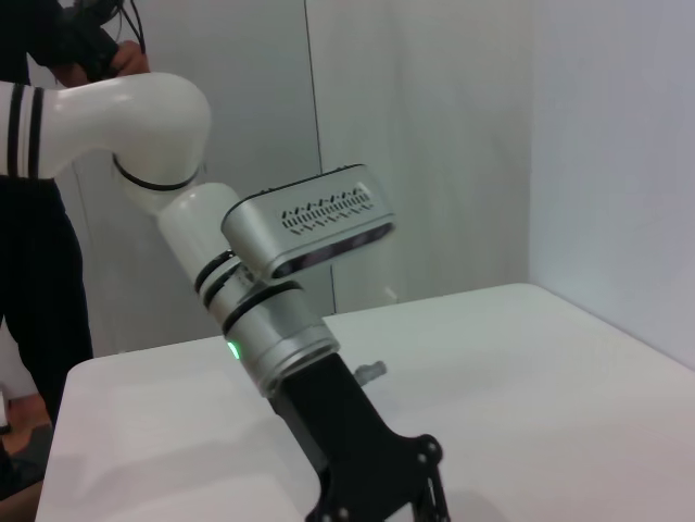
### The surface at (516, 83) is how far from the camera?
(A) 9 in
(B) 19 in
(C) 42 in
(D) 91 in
C

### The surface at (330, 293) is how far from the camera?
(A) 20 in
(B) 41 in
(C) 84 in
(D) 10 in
C

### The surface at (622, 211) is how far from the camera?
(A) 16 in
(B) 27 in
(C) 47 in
B

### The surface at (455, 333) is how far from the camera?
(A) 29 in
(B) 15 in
A

